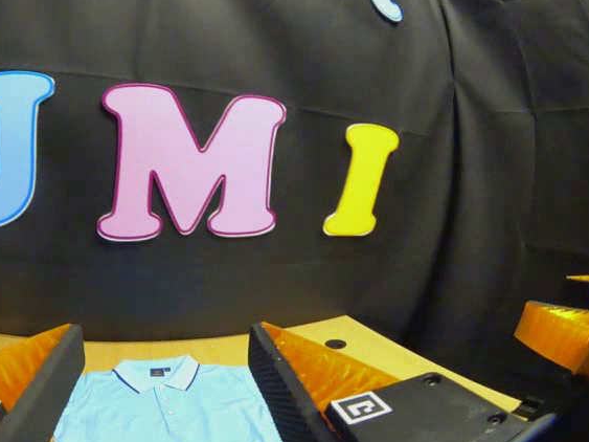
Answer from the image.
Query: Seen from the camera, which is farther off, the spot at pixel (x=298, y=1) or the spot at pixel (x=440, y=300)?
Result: the spot at pixel (x=440, y=300)
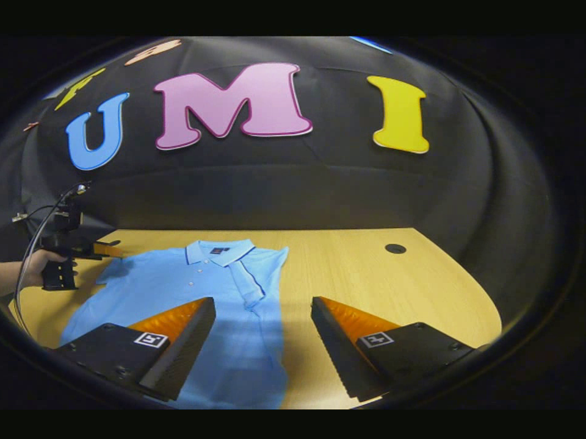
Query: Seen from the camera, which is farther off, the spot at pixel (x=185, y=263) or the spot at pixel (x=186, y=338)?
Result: the spot at pixel (x=185, y=263)
